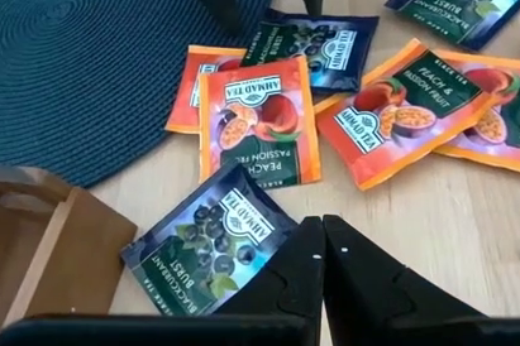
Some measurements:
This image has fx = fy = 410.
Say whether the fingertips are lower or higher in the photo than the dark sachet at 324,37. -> Lower
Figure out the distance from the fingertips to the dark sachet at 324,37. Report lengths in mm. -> Approximately 170 mm
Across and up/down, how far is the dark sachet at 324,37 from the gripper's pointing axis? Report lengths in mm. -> 14 mm right / 44 mm up
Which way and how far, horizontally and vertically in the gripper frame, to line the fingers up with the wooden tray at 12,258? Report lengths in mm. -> 157 mm left / 66 mm down
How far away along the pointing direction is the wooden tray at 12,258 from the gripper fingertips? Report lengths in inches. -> Approximately 3.6 in
